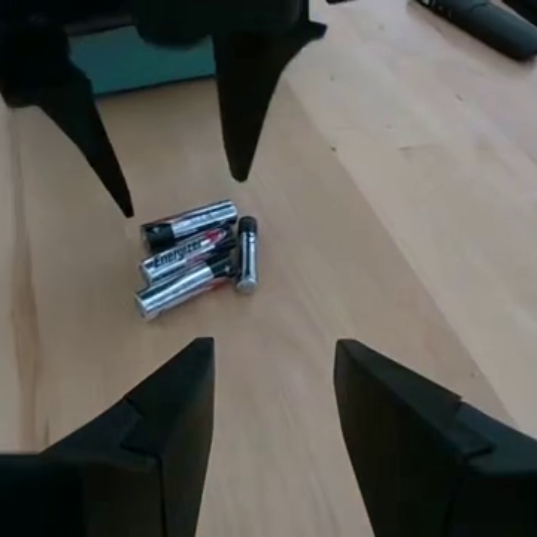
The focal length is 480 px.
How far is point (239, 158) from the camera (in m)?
0.234
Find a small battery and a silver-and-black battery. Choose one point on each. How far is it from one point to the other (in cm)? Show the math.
Small battery: pixel (167, 230), depth ≈ 23.9 cm
Silver-and-black battery: pixel (248, 281), depth ≈ 23.0 cm
Offset across the image ≈ 4.7 cm
Depth offset = 23.9 − 23.0 = 0.9 cm
Straight-line distance = √(offset across the image² + depth offset²) = √(4.7² + 0.9²) = 4.8 cm
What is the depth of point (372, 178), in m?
0.300
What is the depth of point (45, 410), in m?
0.189
